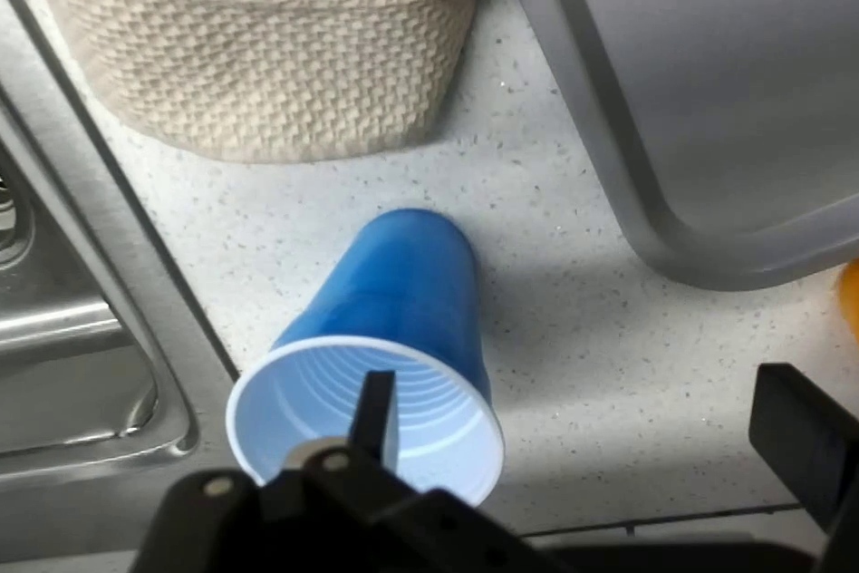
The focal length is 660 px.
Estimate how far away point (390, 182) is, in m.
0.292
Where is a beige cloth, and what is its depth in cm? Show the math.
Pixel: (257, 80)
Endpoints: (89, 81), (448, 81)
Span in pixels = 448 - 89 = 359 px
Real span: about 12.4 cm
Distance from the camera = focal length * real span / span in pixels = 660 * 12.4 / 359 = 22.8 cm
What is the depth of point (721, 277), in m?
0.289
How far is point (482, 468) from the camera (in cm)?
23.1
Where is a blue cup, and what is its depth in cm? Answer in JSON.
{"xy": [390, 315], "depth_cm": 20.9}
